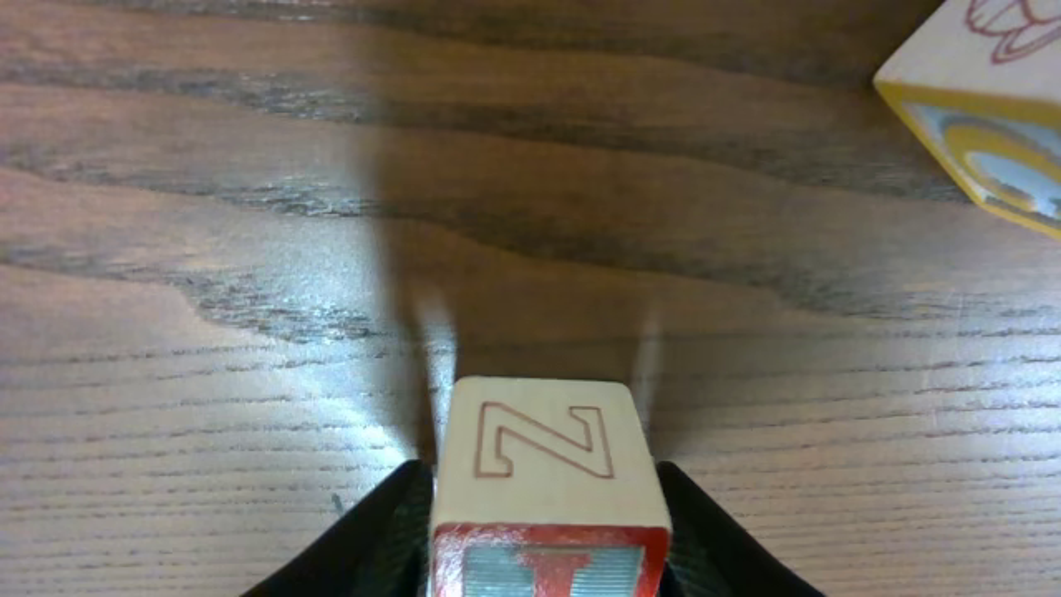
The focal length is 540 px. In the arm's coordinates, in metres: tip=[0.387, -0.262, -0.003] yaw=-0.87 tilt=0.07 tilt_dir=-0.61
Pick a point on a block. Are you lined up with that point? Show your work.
Block: at (551, 519)
Going straight down, the gripper lands at: (528, 466)
Gap right in the image ≈ 0.002 m
Gap up in the image ≈ 0.018 m (measured parallel to the ground, though from here the point appears below the landing spot)
Image right, in the arm's axes = (cos(yaw), sin(yaw)) = (cos(-0.87), sin(-0.87)) = (0.645, -0.764)
Image up, in the arm's axes = (-sin(yaw), cos(yaw)) = (0.764, 0.645)
Move = gap right × image right + gap up × image up = 0.002 × (0.645, -0.764) + 0.018 × (0.764, 0.645) = (0.015, 0.010) m
Target = tip + move = (0.387, -0.262) + (0.015, 0.010) = (0.402, -0.252) m
Distance to move = √(0.015² + 0.010²) = 0.018 m
Lined up (within 0.02 m)? 0.018 < 0.02, so yes
